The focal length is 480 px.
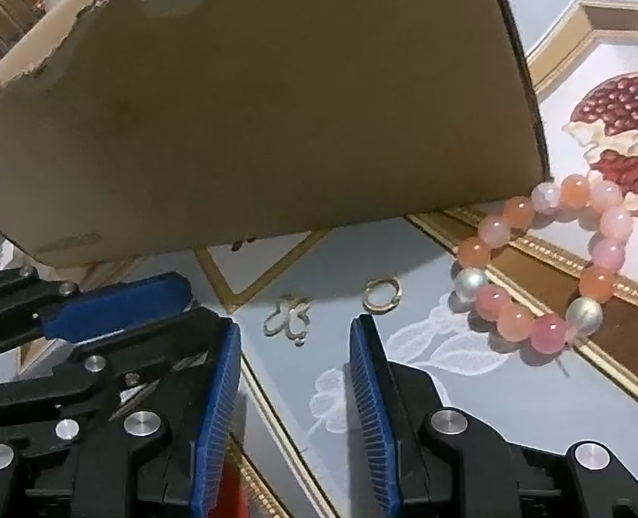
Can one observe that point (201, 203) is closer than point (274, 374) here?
No

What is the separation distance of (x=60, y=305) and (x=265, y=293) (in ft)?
0.244

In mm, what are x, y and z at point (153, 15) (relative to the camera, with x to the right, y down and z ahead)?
(-41, -60, 102)

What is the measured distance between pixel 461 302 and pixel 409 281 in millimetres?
19

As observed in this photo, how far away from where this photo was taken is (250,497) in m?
0.125

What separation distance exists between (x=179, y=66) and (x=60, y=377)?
9.3cm

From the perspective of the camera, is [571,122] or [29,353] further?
[29,353]

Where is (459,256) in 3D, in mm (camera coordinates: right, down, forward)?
(40, 0, 133)

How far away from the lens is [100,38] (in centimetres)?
10.9

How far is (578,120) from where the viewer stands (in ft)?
0.450

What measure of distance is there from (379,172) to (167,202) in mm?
84

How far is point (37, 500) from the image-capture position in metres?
0.061

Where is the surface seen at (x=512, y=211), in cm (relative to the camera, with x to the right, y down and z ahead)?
(5.7, -1.3, 13.2)

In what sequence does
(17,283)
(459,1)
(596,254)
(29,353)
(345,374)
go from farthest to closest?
(29,353), (17,283), (345,374), (596,254), (459,1)

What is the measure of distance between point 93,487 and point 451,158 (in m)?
0.117

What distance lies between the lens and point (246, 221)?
0.579 feet

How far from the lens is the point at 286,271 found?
0.169 meters

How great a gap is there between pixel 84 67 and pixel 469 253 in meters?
0.125

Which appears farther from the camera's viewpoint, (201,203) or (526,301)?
(201,203)

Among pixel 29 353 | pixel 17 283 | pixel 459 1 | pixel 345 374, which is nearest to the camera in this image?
pixel 459 1

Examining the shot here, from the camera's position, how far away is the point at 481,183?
13.5cm

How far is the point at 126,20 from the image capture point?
104 millimetres

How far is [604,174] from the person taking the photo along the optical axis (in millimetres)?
123
